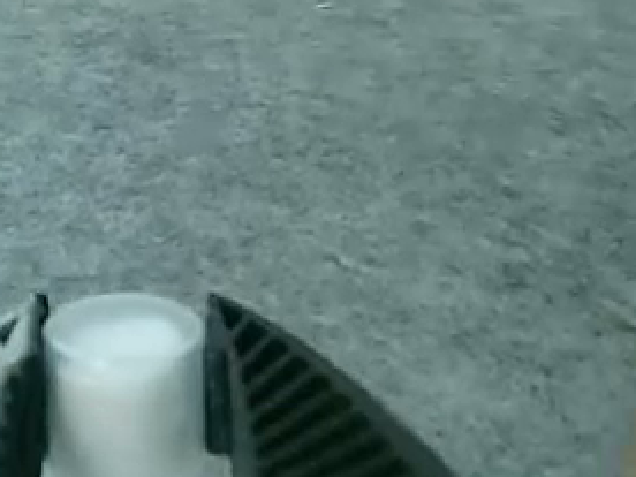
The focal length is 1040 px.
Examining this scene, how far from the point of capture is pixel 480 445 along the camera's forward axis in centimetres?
29.9

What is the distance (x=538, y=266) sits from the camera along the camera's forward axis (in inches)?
13.60

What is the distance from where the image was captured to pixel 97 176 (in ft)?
1.107

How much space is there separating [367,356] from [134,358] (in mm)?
190

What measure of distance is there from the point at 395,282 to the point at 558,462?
0.223 ft

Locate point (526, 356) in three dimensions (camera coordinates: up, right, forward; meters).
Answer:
(-0.034, 0.061, 0.323)

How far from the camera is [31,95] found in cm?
35.7

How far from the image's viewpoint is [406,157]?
1.197ft

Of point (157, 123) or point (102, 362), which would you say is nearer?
point (102, 362)

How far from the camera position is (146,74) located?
0.371 m

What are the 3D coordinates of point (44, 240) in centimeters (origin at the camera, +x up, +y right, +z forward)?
(-0.1, -8.4, 31.6)

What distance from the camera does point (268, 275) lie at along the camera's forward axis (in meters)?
0.321

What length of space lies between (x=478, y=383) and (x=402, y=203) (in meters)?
0.067

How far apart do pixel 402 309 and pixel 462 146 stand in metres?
0.078

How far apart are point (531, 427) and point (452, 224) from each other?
73mm

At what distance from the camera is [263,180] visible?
0.344 meters

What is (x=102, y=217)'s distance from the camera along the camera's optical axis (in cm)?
32.6

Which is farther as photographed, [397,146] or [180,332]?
[397,146]

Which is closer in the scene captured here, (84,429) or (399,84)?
(84,429)

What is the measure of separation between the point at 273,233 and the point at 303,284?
0.021m

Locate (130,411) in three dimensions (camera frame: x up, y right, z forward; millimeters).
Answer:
(-20, -22, 123)
